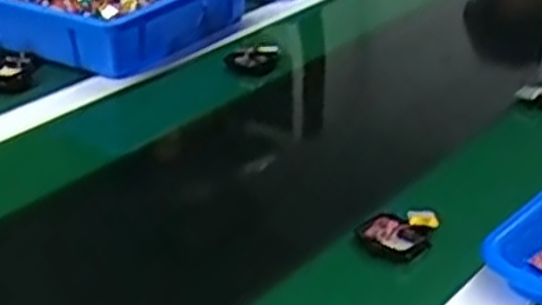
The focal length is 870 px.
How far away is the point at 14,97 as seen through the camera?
0.82m

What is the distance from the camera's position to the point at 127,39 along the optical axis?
0.83 metres

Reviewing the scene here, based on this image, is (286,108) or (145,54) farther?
(286,108)

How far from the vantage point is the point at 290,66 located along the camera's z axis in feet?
8.84

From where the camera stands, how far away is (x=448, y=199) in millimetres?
1022

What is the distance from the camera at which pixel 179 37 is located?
0.90 meters

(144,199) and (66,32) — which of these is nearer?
(66,32)

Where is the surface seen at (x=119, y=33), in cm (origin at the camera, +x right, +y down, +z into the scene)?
(-14.4, -11.2, 82.1)

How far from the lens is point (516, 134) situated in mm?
859

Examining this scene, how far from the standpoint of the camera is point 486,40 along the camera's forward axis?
77.37 inches

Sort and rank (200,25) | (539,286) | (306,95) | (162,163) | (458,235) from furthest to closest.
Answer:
(306,95), (162,163), (458,235), (200,25), (539,286)

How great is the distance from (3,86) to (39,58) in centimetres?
8.0

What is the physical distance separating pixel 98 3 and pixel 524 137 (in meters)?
0.50

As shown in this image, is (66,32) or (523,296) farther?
(66,32)

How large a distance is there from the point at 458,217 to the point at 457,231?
20mm

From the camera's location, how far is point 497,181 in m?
0.94

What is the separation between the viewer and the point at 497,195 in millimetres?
955

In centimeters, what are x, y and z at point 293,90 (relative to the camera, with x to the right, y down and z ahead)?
(6.9, -19.5, 275.5)

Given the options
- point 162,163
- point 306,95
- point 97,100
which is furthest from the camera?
point 306,95

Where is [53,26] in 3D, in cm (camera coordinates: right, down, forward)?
(-21.4, -12.3, 84.8)

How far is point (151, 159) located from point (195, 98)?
2.721 feet

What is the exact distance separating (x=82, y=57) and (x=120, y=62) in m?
0.04

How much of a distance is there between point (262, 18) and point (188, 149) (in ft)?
2.44
